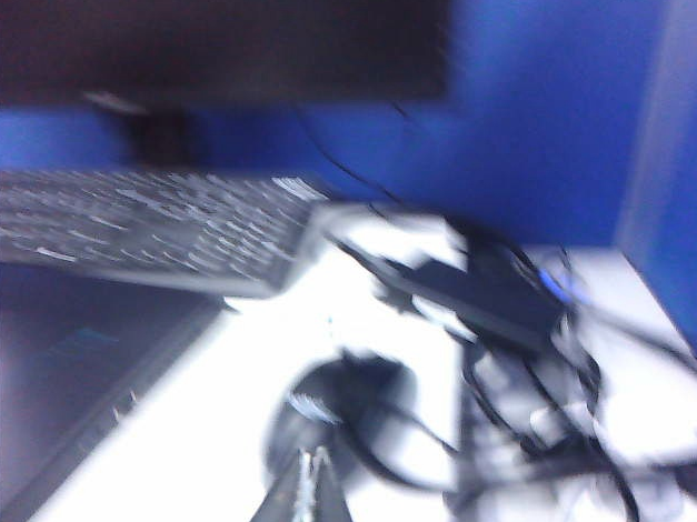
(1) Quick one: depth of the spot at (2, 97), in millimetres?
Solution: 486
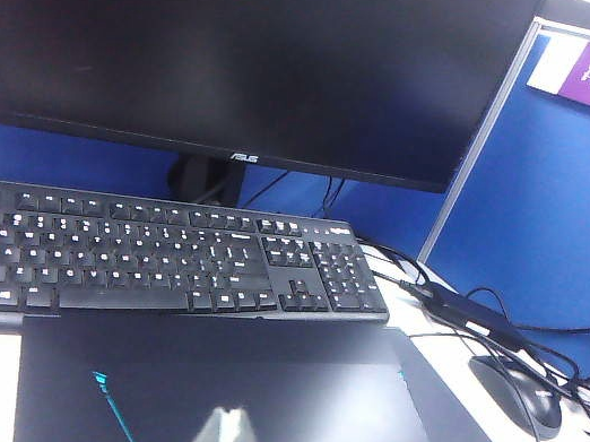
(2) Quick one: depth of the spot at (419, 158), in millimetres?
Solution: 633
